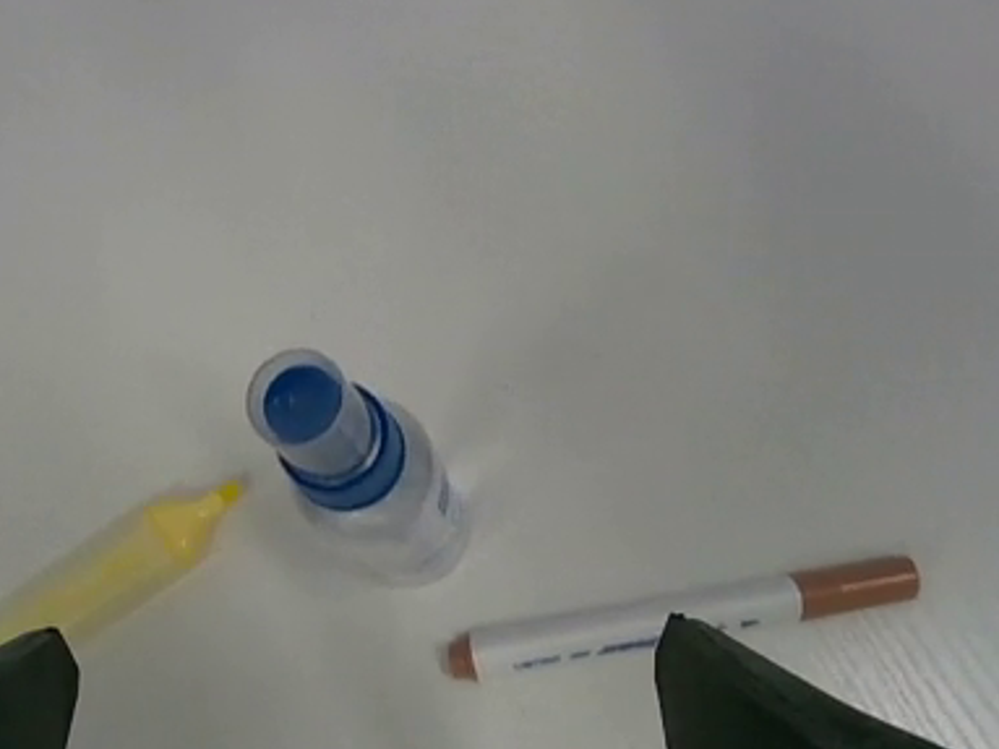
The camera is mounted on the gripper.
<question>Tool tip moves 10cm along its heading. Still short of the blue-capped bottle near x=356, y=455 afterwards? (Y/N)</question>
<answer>N</answer>
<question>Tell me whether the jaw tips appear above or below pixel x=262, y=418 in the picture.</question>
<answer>below</answer>
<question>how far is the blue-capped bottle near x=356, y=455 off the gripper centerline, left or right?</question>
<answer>left: 0.2cm</answer>
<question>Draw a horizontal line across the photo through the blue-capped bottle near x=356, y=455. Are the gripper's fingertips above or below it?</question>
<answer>below</answer>
